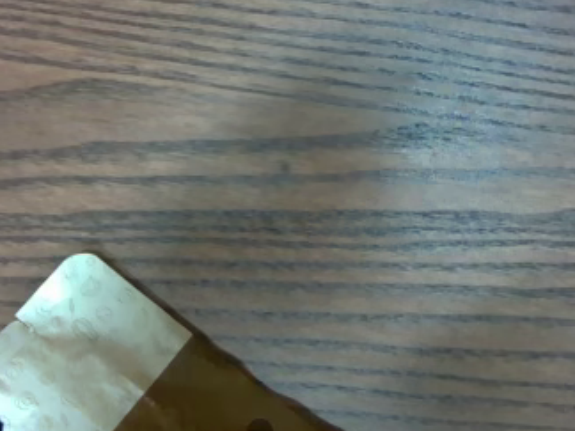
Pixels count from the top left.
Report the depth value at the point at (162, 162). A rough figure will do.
18 centimetres
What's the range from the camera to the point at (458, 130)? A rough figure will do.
17 centimetres
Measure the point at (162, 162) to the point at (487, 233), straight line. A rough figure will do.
10 centimetres
